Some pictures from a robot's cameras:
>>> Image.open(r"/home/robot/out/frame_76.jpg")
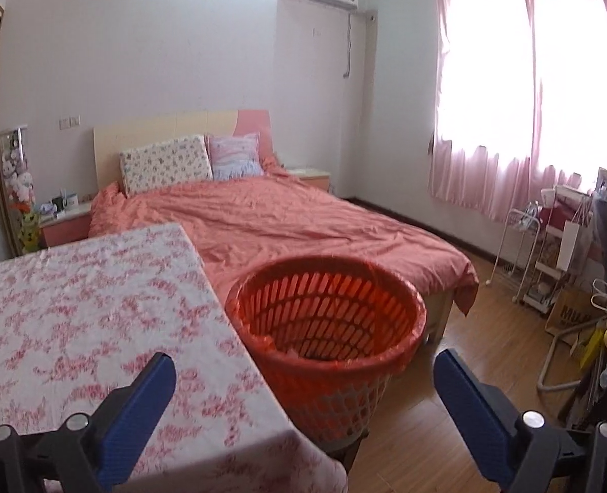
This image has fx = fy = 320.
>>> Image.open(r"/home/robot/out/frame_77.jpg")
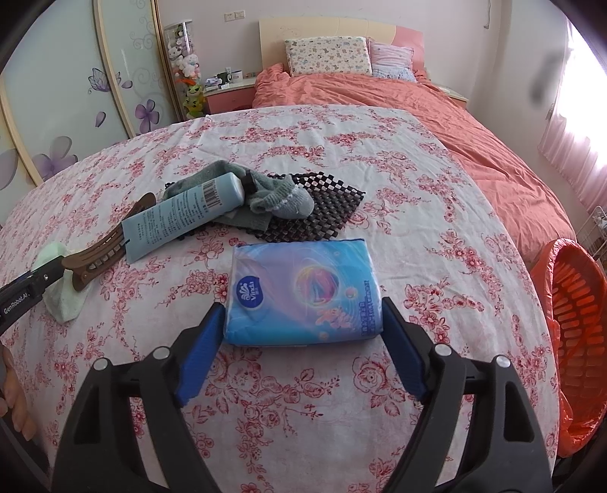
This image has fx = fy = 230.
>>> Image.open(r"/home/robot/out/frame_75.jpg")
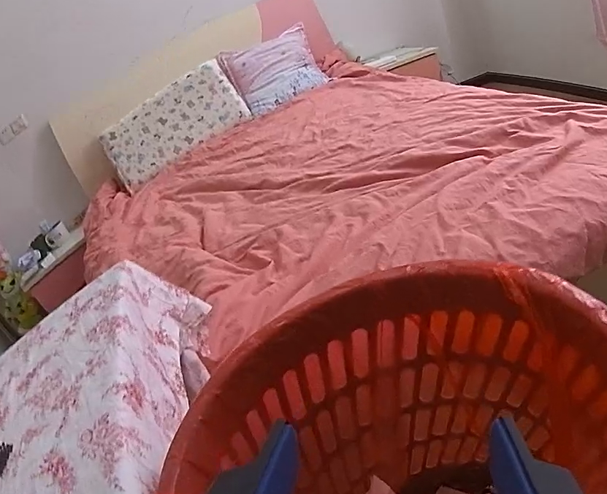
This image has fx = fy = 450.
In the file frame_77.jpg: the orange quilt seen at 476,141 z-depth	0.83 metres
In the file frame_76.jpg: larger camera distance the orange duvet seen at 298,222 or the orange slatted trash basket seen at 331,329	the orange duvet
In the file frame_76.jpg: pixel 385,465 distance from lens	0.81 metres
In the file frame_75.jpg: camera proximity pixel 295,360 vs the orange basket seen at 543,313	the orange basket seen at 543,313
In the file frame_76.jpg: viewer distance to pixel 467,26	1.87 metres
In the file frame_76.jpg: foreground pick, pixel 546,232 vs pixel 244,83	pixel 546,232
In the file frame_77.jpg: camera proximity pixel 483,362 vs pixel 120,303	pixel 483,362
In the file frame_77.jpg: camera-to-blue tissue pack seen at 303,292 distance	0.10 metres
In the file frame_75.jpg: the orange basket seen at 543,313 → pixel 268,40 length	2.30 metres
